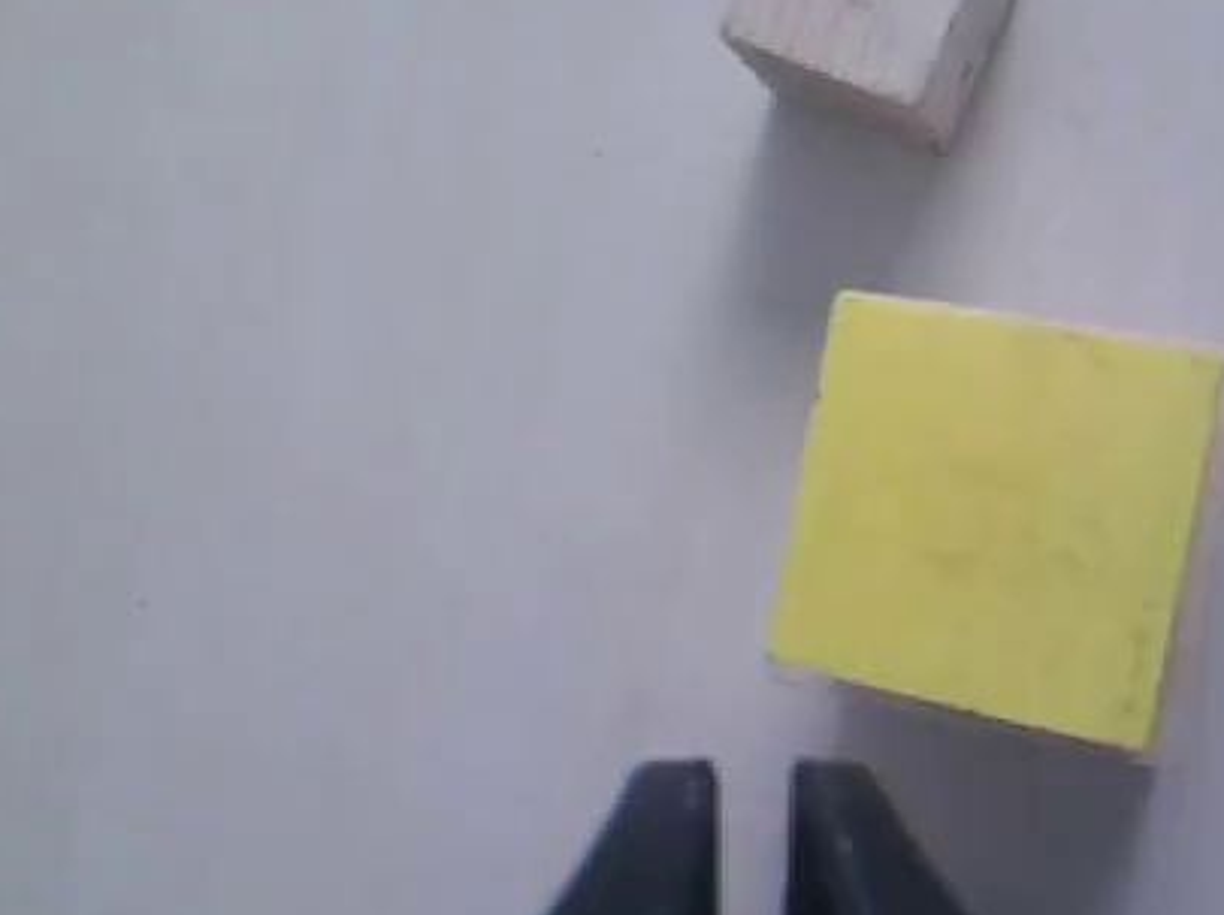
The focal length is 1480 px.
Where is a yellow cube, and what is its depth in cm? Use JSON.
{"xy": [1007, 469], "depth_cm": 22.4}
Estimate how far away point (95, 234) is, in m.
0.432
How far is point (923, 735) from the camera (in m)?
0.366
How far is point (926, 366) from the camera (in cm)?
22.8
